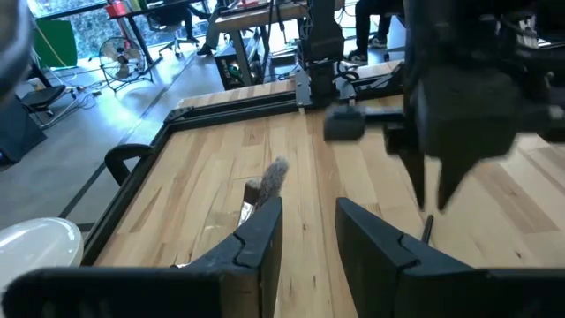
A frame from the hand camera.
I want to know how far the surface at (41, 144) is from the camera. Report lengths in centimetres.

It's 283.9 cm away.

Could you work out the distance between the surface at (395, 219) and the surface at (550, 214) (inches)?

I get 6.6 in.

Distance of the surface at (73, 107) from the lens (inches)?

137.9 in.

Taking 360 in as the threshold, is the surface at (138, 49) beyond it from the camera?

No.

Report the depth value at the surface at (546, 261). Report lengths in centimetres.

It's 28.3 cm away.

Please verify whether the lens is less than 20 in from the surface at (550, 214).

Yes.

